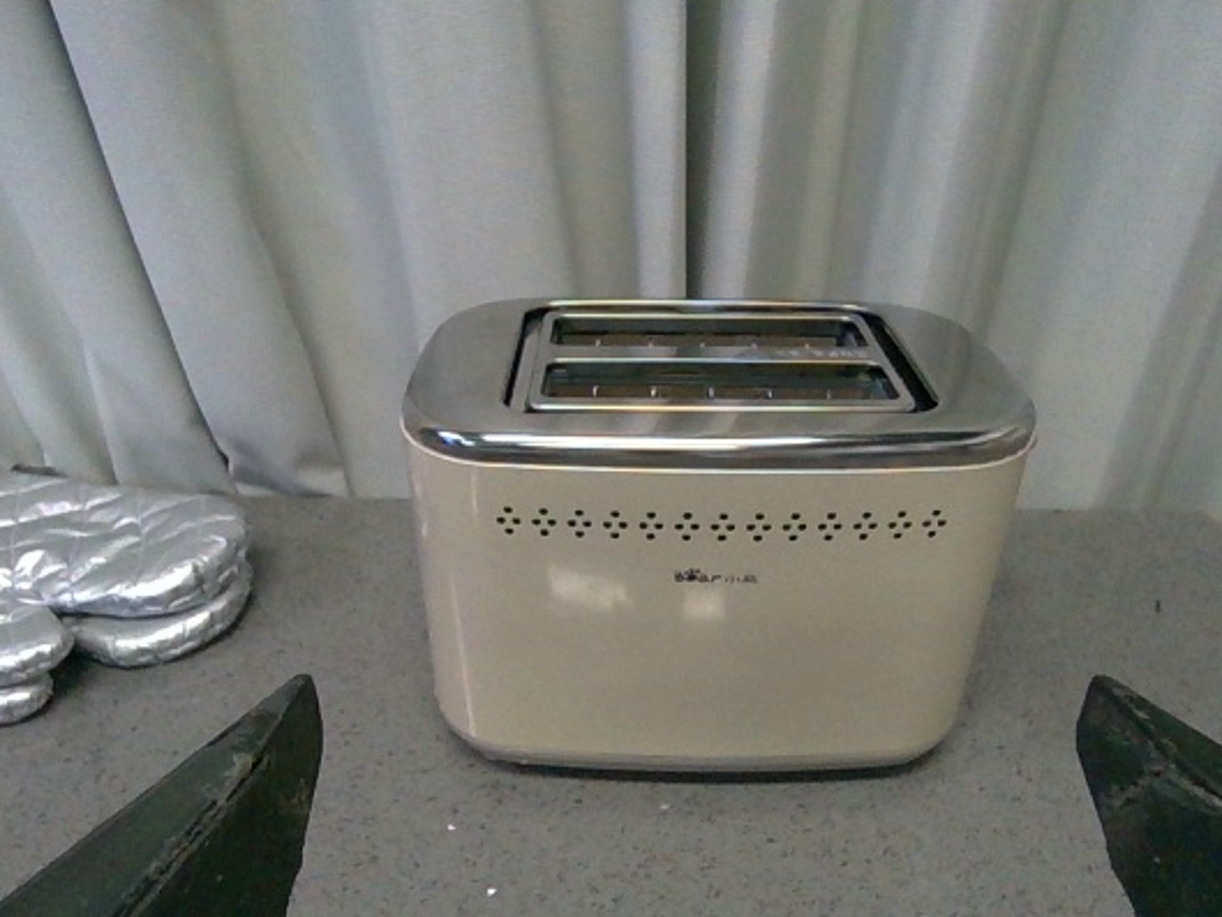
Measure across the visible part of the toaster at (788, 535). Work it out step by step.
Actual span: about 23.0 cm
Opposite edges: (419, 535), (1006, 535)
Span in the image = 1006 - 419 = 587 px
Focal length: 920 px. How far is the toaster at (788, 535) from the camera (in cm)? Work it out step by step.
Distance = focal length * actual span / span in the image = 920 * 23.0 / 587 = 36.0 cm
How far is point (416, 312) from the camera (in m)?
0.572
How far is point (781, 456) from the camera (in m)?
0.329
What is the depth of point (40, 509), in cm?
55.7
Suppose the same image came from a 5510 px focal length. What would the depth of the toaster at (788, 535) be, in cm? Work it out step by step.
Distance = focal length * actual span / span in the image = 5510 * 23.0 / 587 = 215.9 cm
